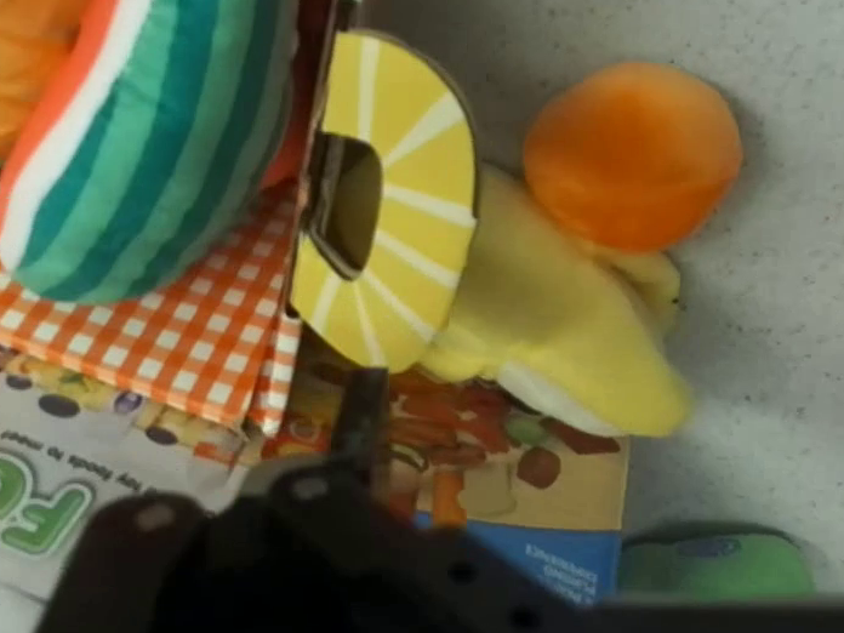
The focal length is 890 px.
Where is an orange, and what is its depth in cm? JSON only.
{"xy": [633, 154], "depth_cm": 24.0}
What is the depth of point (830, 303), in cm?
29.2
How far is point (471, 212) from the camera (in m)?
0.171
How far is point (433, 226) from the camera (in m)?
0.178
